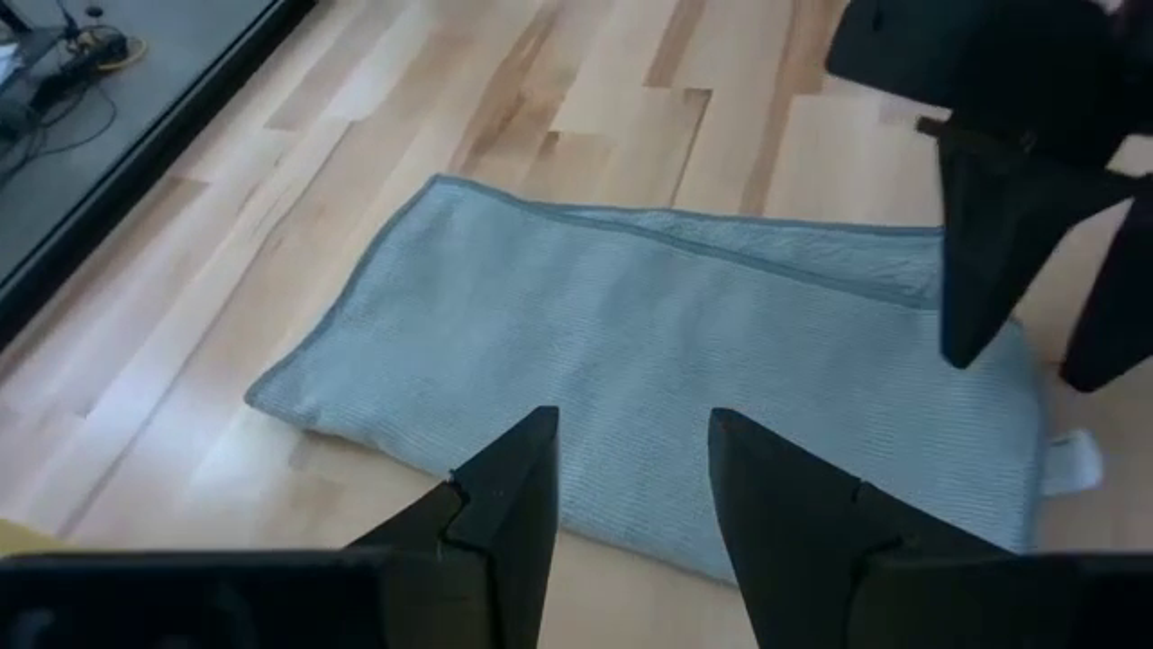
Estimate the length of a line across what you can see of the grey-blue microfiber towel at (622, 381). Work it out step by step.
Real size ≈ 31.7 cm
Edges: (297, 347), (1043, 427)
Size in the image = √((1043 − 297)² + (427 − 347)²) = 750 px
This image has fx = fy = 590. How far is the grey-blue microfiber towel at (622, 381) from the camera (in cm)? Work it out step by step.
Distance from the camera = focal length × real size ÷ size in the image = 590 × 31.7 ÷ 750 = 24.9 cm
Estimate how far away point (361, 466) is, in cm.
25.3
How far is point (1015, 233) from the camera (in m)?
0.164
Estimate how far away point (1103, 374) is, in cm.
19.2
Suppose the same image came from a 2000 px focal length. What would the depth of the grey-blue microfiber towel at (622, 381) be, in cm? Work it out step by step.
Distance from the camera = focal length × real size ÷ size in the image = 2000 × 31.7 ÷ 750 = 84.5 cm
